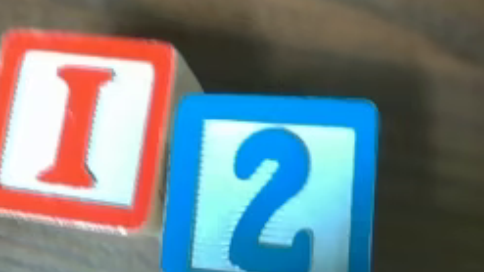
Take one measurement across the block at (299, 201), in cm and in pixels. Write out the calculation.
True span ≈ 2.9 cm
Endpoints: (169, 193), (372, 206)
Span in the image = √((372 − 169)² + (206 − 193)²) = 203 px
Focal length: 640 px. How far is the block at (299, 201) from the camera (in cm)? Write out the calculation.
Distance = focal length × true span / span in the image = 640 × 2.9 / 203 = 9.1 cm
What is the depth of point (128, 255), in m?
0.12
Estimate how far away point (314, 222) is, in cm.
8.8
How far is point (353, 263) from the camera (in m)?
0.09
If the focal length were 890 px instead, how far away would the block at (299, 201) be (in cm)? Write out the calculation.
Distance = focal length × true span / span in the image = 890 × 2.9 / 203 = 12.7 cm
